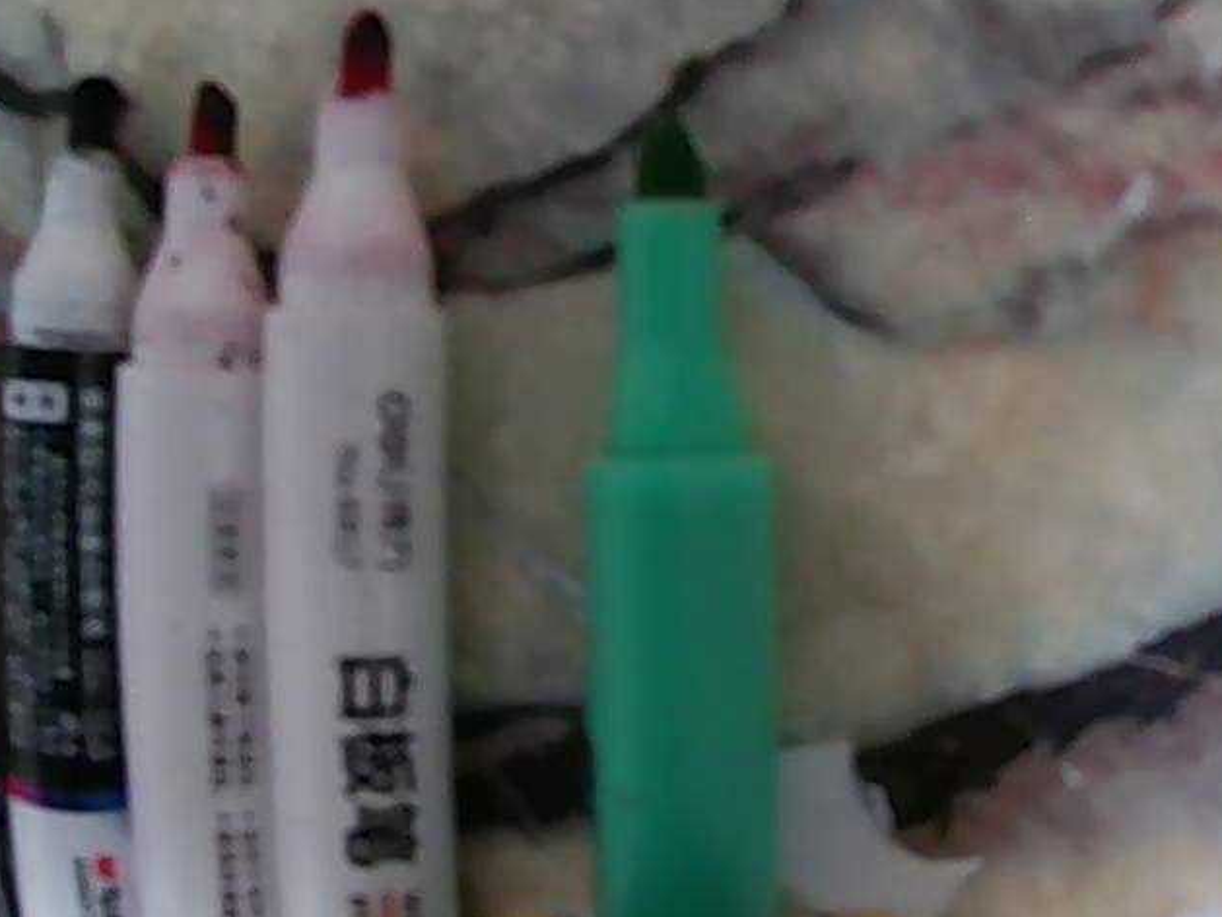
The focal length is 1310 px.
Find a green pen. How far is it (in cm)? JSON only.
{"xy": [678, 535], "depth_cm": 9.4}
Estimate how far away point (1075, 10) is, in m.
0.102
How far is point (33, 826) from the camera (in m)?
0.103
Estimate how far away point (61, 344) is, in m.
0.105
